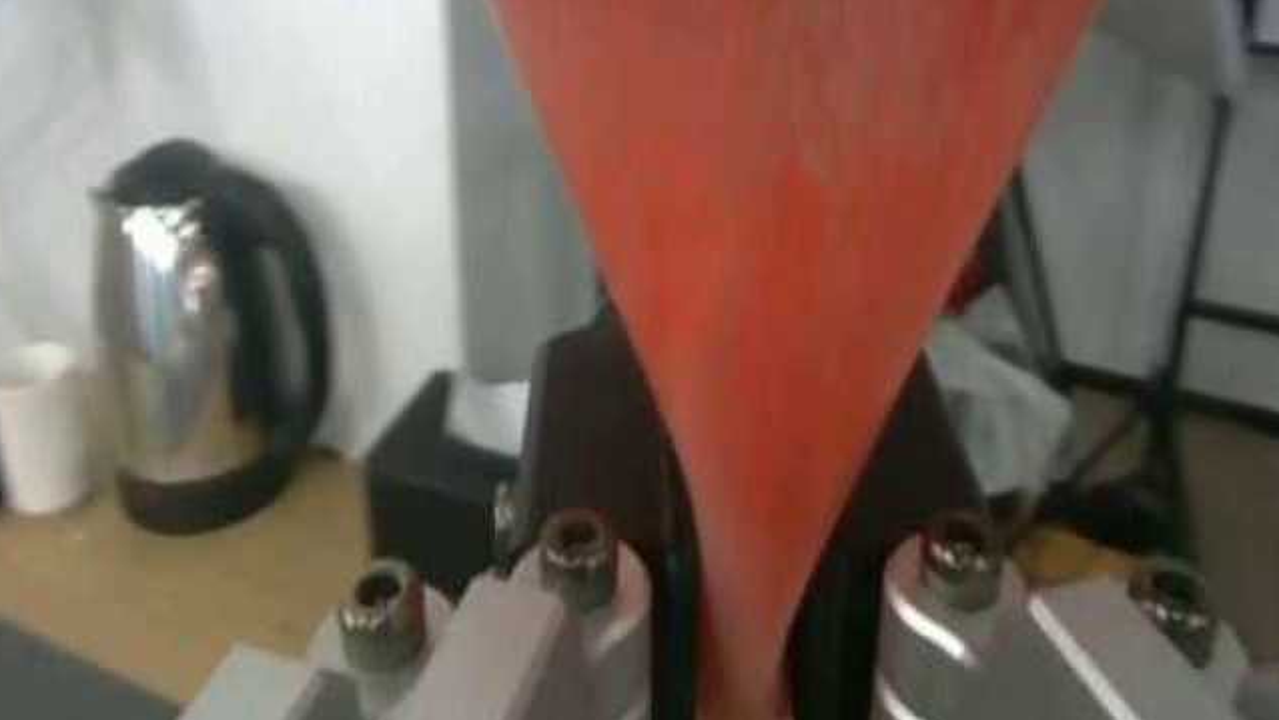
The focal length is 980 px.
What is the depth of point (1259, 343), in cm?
250.8
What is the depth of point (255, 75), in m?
0.823
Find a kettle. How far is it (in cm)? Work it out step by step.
Pixel: (217, 357)
Opposite edges: (100, 345), (326, 320)
Apparent size = √((326 - 100)² + (345 - 320)²) = 227 px
Physical size ≈ 17.8 cm
Depth = focal length · physical size / apparent size = 980 · 17.8 / 227 = 76.8 cm
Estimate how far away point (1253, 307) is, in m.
2.442
